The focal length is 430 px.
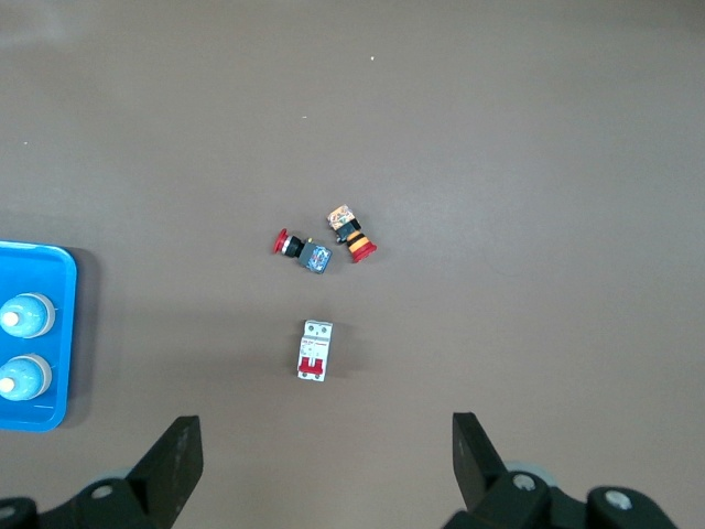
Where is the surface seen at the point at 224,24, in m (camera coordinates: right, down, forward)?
(-0.187, -0.346, 0.605)

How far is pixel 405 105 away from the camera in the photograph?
0.608m

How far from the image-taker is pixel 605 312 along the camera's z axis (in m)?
0.614

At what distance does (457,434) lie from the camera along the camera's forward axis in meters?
0.141

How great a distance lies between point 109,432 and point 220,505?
19.6cm

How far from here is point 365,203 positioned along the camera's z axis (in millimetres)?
612

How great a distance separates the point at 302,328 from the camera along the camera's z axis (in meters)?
0.617

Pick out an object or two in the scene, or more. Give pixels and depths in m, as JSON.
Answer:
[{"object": "tray", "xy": [45, 422], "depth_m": 0.591}]

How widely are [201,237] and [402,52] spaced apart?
1.287 ft

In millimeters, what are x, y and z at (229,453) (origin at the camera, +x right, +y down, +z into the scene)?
(-184, 275, 623)

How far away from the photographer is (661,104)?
60.6 centimetres

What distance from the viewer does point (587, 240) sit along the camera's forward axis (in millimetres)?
612

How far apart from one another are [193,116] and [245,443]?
0.481 metres

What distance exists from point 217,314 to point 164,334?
0.083 m

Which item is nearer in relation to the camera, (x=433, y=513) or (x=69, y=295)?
(x=69, y=295)

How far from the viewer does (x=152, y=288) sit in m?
0.617
